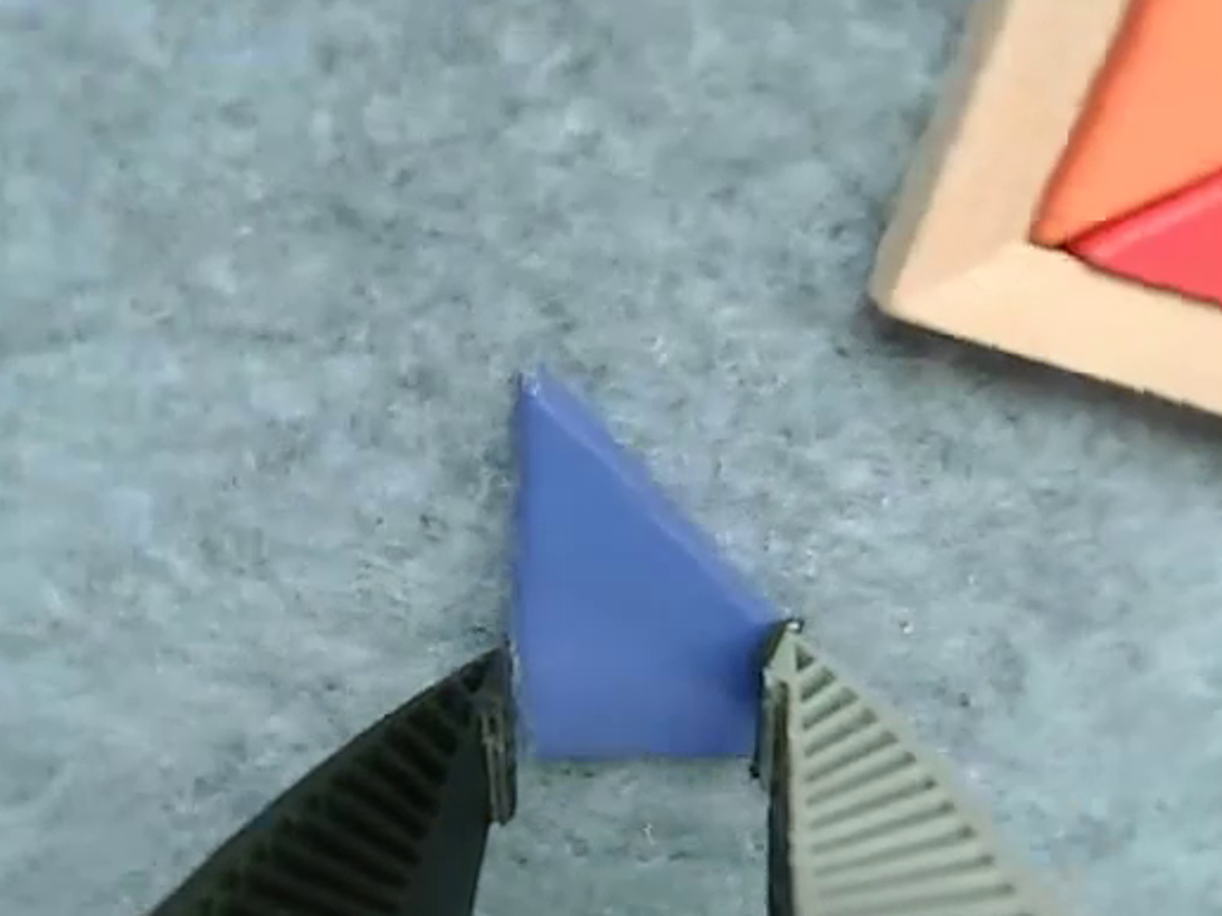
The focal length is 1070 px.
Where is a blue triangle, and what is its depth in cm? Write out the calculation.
Location: (613, 582)
Endpoints: (512, 565), (735, 567)
Apparent span = √((735 - 512)² + (567 - 565)²) = 223 px
Physical span ≈ 2.5 cm
Distance from the camera = focal length · physical span / apparent span = 1070 · 2.5 / 223 = 12.0 cm
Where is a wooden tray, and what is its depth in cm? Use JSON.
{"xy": [976, 195], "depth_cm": 9.7}
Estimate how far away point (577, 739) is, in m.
0.130
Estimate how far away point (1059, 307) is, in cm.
10.2
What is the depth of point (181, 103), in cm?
10.3
